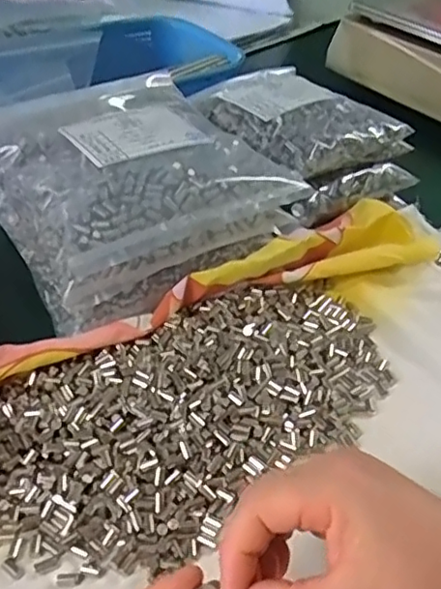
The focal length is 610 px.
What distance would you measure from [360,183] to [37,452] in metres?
0.346

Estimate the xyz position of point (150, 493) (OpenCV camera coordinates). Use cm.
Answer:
(-3.9, 11.2, 34.1)

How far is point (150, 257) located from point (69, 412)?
0.122 m

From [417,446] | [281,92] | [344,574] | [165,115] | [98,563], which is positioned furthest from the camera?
[281,92]

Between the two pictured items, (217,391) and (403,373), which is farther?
(403,373)

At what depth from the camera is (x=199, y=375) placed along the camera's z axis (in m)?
0.394

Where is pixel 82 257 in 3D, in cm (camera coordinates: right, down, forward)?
(-8.7, -2.3, 38.4)

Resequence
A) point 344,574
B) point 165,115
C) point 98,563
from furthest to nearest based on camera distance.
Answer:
point 165,115 → point 98,563 → point 344,574

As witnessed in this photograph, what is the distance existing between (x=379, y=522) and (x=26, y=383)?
0.791 ft

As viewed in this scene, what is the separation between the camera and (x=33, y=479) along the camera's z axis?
34.9cm

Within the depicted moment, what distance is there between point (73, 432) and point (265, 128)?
294 mm

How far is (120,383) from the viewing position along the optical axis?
382 mm

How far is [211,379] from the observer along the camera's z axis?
15.50 inches

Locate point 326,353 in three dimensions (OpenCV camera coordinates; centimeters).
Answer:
(7.5, 4.2, 43.1)

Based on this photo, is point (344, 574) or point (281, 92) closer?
point (344, 574)

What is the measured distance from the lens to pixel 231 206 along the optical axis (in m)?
0.433

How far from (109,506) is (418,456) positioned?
19.0cm

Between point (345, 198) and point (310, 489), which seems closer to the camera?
point (310, 489)

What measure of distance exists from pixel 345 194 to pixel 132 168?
19.6cm

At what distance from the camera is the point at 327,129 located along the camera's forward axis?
19.97 inches

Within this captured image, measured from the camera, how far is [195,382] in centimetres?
39.0

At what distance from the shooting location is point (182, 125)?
0.476 meters

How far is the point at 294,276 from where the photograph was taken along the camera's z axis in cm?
47.6
